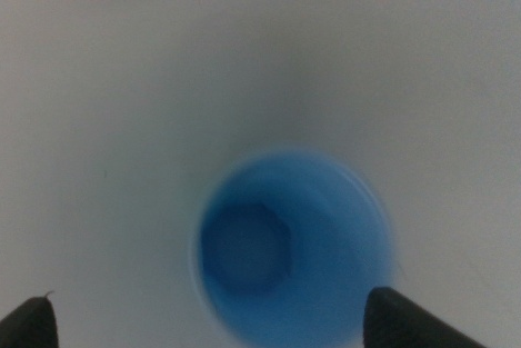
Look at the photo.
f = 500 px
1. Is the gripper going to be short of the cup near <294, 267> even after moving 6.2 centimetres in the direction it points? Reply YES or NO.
YES
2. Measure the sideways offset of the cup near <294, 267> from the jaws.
right by 44 millimetres
